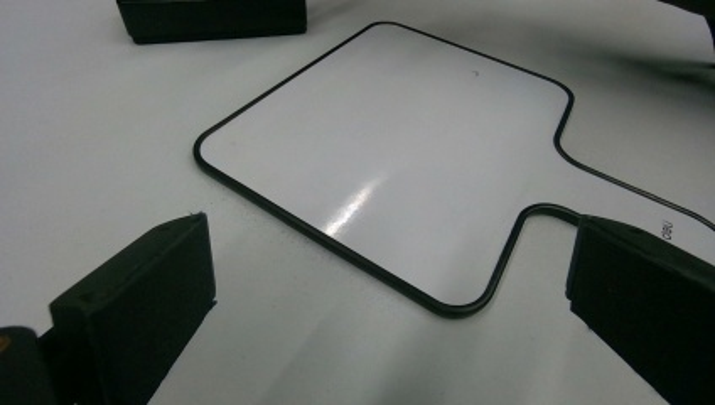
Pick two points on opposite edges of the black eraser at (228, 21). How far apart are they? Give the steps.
Real size ≈ 12.4 cm
Edge pixels: (123, 21), (306, 21)
Size in the image = 306 − 123 = 183 px
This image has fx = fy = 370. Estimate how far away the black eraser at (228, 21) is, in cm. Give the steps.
Depth = focal length × real size / size in the image = 370 × 12.4 / 183 = 25.1 cm
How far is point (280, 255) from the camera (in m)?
0.158
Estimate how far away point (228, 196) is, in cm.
17.6
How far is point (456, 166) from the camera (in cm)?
19.8
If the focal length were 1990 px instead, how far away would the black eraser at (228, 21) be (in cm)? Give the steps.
Depth = focal length × real size / size in the image = 1990 × 12.4 / 183 = 134.8 cm
